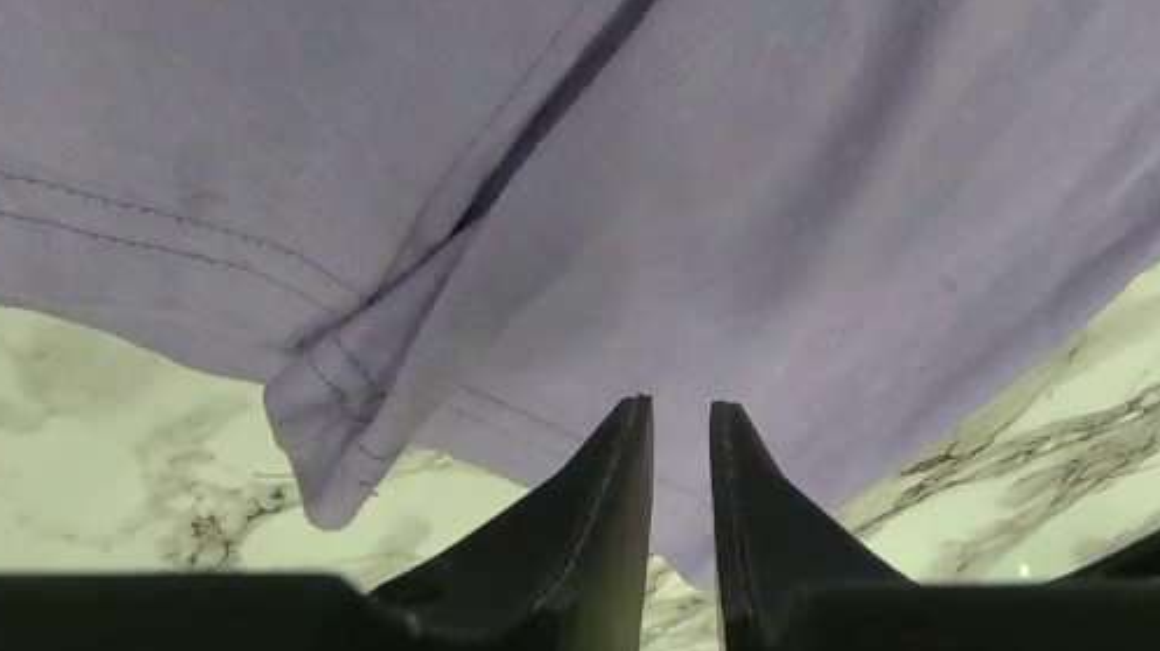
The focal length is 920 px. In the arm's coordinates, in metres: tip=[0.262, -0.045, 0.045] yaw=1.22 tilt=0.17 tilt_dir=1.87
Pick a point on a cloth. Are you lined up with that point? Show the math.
Cloth: pixel (463, 92)
Going straight down, the gripper lands at: (664, 294)
Offset right in the picture ≈ -0.028 m
Offset up in the picture ≈ 0.046 m
Picture right, in the arm's axes = (cos(yaw), sin(yaw)) = (cos(1.22), sin(1.22)) = (0.344, 0.939)
Picture up, in the arm's axes = (-sin(yaw), cos(yaw)) = (-0.939, 0.344)
Move = offset right * picture right + offset up * picture up = -0.028 * (0.344, 0.939) + 0.046 * (-0.939, 0.344) = (-0.053, -0.010) m
New position = tip + move = (0.262, -0.045) + (-0.053, -0.010) = (0.209, -0.055) m
Length of the move = sqrt((-0.053)^2 + (-0.010)^2) = 0.054 m
Lined up (within 0.02 m)? 0.054 >= 0.02, so no
